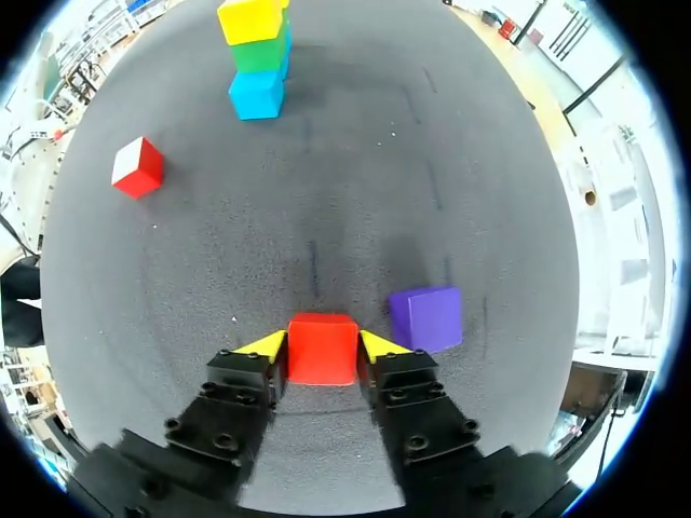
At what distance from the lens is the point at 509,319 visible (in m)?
0.122

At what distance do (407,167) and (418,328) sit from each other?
98 millimetres

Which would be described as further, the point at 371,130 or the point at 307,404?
the point at 371,130

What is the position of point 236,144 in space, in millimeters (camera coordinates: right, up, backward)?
(-64, 73, -133)

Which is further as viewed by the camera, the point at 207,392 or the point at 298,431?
the point at 298,431

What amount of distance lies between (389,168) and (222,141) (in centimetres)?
11.4

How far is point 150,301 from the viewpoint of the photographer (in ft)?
0.376

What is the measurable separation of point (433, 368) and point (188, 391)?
145 millimetres

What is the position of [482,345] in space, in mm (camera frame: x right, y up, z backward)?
(101, -63, -119)

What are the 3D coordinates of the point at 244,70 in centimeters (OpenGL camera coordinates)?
(-5.6, 11.7, -10.5)

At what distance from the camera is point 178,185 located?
12.7 cm

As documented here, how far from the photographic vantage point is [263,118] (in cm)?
13.7

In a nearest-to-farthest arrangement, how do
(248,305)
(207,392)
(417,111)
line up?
(207,392) → (248,305) → (417,111)

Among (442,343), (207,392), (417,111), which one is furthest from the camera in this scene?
(417,111)

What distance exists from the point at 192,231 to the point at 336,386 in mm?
126

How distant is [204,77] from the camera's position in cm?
14.4

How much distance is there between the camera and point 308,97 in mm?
141

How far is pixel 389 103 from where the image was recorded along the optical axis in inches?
5.62

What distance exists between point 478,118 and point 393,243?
5.99 inches

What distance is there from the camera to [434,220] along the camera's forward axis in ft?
0.425

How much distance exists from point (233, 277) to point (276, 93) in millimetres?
122

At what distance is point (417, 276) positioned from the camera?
0.124 metres

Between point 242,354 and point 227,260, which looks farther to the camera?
point 227,260
